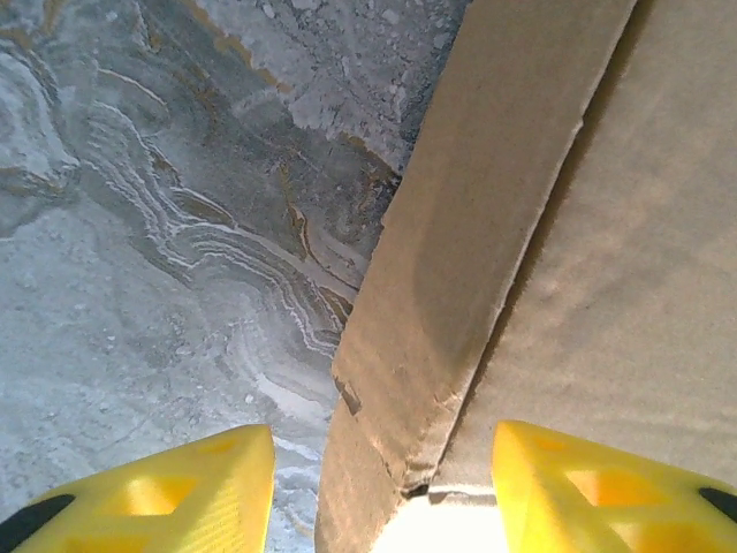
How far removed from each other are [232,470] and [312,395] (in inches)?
2.81

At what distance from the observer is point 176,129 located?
0.346ft

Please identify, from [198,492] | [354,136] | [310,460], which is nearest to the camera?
[198,492]

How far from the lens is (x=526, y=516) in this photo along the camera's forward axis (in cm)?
7.3

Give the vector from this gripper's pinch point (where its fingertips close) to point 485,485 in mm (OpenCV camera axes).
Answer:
(26, 16, 17)

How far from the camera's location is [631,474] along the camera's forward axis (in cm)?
6.8

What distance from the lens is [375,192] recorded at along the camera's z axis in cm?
12.9

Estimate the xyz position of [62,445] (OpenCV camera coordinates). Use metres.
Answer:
(-0.082, 0.044, 0.117)

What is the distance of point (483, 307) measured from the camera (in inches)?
3.58

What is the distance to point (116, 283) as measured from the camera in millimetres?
111

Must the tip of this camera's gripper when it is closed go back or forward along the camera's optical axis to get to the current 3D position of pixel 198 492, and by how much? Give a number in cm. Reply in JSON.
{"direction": "back", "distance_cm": 2.8}

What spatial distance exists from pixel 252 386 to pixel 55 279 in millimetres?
57

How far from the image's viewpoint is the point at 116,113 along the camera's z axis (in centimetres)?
10.0

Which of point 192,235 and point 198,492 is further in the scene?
point 192,235

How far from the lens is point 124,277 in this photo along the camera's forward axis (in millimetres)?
111

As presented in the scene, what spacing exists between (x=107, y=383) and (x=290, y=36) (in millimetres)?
99

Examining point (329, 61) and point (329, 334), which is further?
point (329, 334)

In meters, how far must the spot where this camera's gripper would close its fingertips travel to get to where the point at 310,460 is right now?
0.065

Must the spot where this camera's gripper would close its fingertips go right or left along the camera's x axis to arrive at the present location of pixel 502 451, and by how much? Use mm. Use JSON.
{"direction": "right", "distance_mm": 23}

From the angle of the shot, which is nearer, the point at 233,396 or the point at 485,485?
the point at 485,485

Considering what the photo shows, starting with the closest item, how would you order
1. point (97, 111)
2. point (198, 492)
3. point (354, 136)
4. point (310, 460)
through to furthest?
point (198, 492)
point (97, 111)
point (354, 136)
point (310, 460)

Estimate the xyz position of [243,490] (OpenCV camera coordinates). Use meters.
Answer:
(-0.022, 0.035, 0.075)

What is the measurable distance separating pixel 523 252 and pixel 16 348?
11.8 centimetres

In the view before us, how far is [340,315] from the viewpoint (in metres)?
0.137

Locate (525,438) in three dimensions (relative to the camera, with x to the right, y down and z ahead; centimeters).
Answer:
(2.7, 2.8, 7.9)

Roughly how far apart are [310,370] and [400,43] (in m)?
0.096

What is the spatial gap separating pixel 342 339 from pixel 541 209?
74 mm
